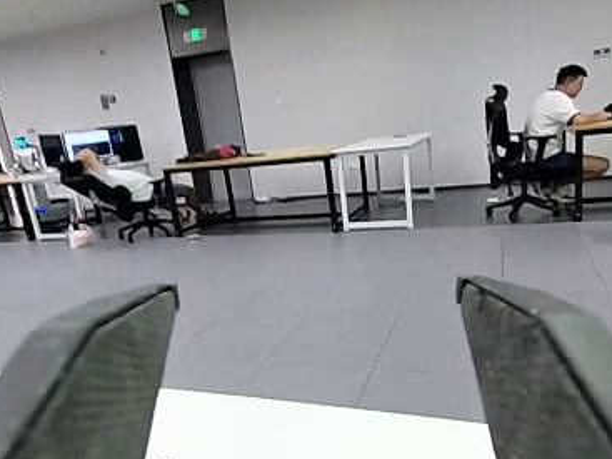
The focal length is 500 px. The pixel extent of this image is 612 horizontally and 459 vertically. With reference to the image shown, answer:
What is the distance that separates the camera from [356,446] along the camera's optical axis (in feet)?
1.363

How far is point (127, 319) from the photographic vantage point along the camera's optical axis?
0.081 meters

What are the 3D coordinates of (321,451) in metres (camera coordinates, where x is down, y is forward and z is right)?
(0.186, 0.420, 0.013)

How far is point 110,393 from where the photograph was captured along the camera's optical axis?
0.075 metres

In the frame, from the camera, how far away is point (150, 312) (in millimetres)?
90

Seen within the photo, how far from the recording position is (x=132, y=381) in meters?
0.083

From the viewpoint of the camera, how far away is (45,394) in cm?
6.2

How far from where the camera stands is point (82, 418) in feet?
0.222

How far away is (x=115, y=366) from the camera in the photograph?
3.02 inches

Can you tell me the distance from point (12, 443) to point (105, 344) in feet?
0.061

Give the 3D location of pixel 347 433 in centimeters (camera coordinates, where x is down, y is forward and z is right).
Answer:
(17.7, 43.4, 3.6)

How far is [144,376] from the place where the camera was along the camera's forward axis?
87mm

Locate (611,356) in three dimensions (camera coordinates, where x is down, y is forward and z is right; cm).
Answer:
(1.6, 6.2, 3.9)
